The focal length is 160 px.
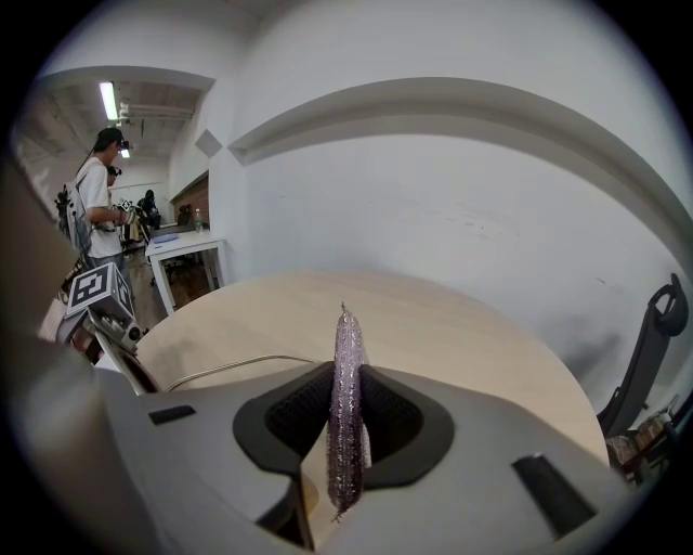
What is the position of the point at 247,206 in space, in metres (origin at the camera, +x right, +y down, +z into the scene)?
(-0.840, -0.607, 1.164)

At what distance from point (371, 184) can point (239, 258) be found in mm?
1254

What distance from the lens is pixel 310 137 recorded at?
0.724m

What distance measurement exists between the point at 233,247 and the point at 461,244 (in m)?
1.580

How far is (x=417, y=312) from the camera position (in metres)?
0.434

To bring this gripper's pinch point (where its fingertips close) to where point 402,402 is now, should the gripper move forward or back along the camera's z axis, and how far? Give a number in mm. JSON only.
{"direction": "back", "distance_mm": 44}

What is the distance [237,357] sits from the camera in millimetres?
238

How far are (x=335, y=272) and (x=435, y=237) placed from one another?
42.9cm

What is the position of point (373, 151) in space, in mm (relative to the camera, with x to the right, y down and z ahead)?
(104, -565, 609)

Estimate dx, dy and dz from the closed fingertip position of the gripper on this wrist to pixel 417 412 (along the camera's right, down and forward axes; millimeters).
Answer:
(34, 0, -54)

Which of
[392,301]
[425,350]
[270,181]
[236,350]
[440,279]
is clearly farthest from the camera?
[270,181]

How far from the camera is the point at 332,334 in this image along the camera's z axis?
1.080 ft

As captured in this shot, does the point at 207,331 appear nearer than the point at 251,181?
Yes

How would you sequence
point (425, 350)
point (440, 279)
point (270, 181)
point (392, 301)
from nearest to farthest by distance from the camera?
1. point (425, 350)
2. point (392, 301)
3. point (440, 279)
4. point (270, 181)

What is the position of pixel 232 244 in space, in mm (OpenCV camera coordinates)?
(-995, -303, 1210)

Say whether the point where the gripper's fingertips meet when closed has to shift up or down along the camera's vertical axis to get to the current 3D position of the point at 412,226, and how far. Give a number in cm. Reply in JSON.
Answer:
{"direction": "up", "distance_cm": 27.5}

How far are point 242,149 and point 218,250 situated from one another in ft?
2.841

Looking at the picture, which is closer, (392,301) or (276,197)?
(392,301)

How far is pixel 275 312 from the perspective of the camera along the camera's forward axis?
37.4 cm

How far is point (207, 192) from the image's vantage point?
1.686 meters

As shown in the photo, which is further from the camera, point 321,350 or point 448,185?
point 448,185

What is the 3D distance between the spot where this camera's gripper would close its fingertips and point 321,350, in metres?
0.199

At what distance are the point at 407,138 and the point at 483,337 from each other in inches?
29.60

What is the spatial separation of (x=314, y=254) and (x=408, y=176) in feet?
2.056

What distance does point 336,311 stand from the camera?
0.406m

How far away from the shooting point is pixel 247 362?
0.766 feet

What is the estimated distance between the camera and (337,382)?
0.095 meters
